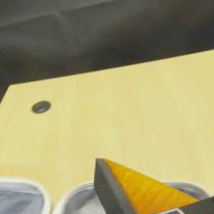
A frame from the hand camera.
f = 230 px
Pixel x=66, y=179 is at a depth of 426 mm.
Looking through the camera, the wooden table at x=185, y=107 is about 536 mm away.
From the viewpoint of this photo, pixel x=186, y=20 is 831 mm away.
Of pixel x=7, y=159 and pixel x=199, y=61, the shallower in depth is pixel x=7, y=159.
